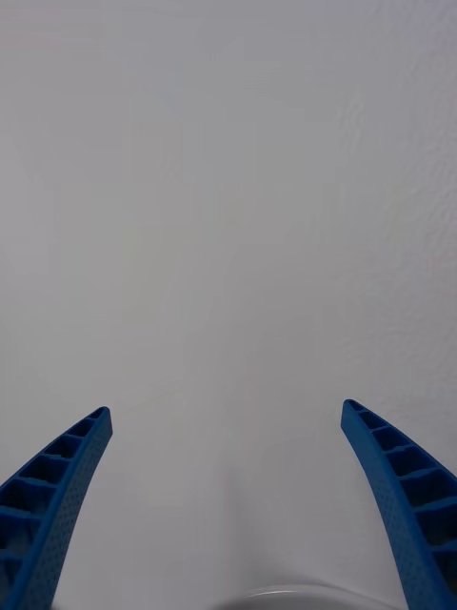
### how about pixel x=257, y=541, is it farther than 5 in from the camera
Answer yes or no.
Yes.

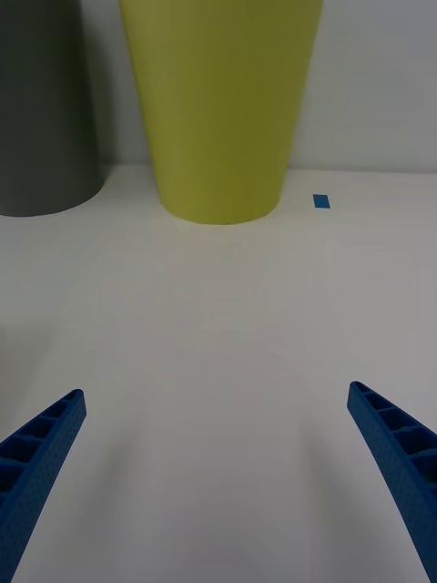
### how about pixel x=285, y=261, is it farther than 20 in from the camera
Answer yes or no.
No.

